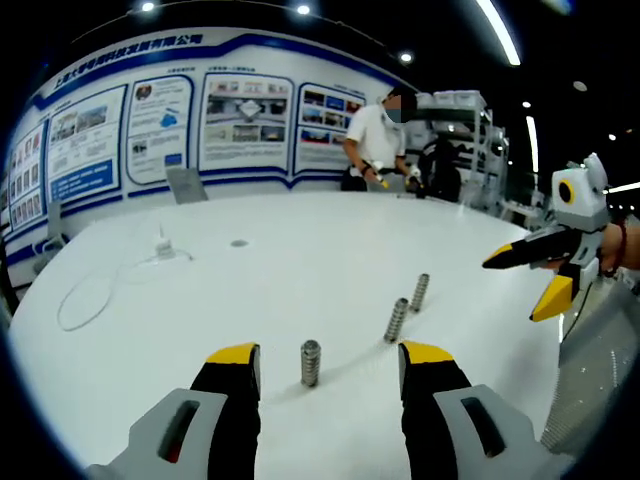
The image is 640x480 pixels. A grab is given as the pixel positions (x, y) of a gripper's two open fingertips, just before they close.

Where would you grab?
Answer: [[406, 290], [432, 299]]

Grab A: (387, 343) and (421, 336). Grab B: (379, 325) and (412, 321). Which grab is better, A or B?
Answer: B

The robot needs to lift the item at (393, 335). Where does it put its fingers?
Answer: [[388, 314], [403, 332]]

